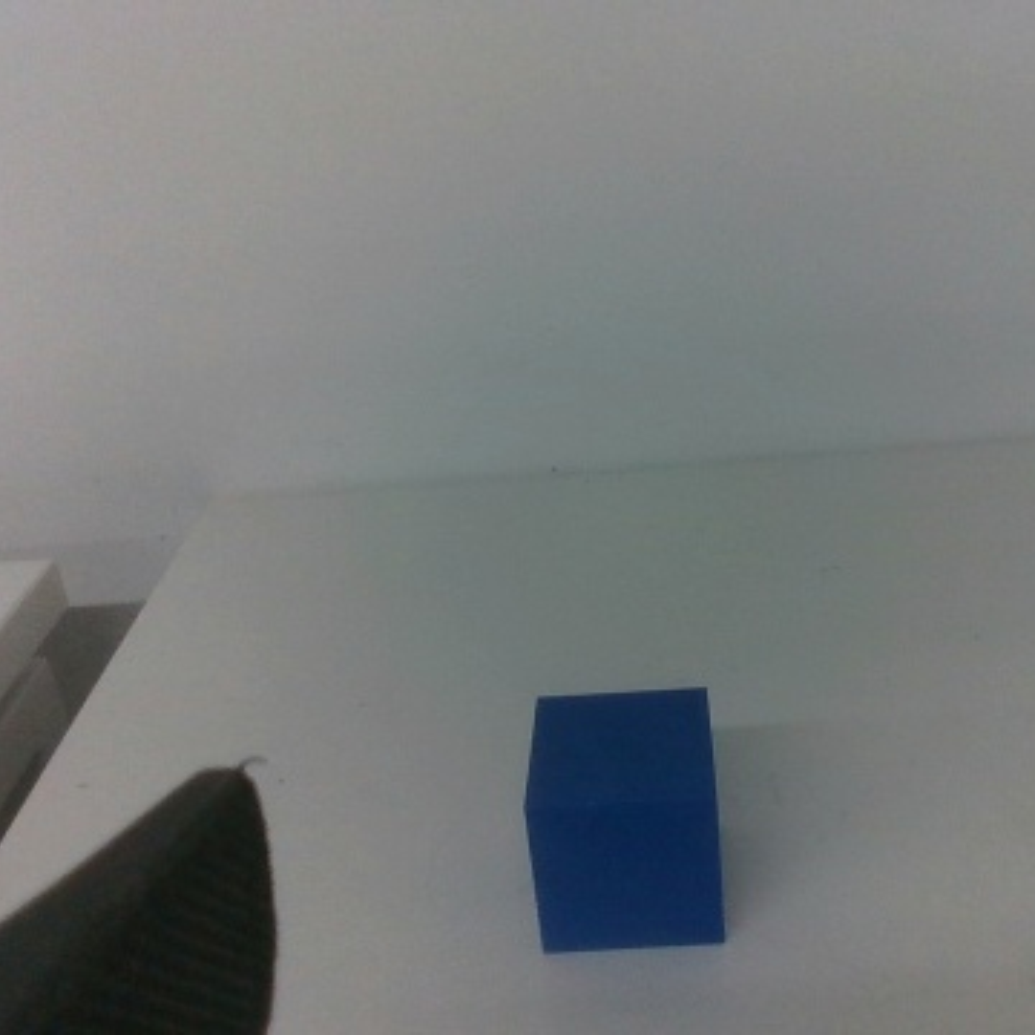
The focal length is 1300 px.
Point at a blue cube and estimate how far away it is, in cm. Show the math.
Location: (628, 820)
Endpoints: (614, 695), (630, 948)
Apparent span = sqrt((630 - 614)^2 + (948 - 695)^2) = 254 px
Actual span ≈ 6.9 cm
Distance = focal length * actual span / apparent span = 1300 * 6.9 / 254 = 35.3 cm
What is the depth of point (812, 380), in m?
0.617
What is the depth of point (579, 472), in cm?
63.6
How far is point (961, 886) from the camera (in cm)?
37.0
